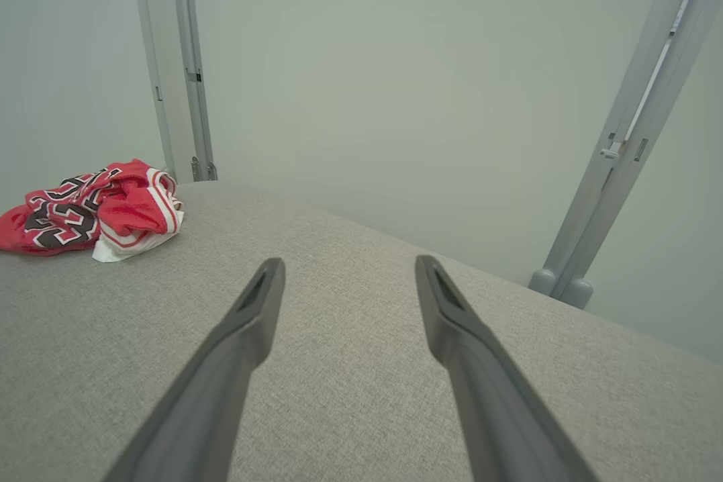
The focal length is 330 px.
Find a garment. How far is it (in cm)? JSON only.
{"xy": [113, 207], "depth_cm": 33.1}
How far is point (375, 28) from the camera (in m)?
0.589
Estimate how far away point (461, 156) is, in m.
0.599
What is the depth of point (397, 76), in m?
0.601
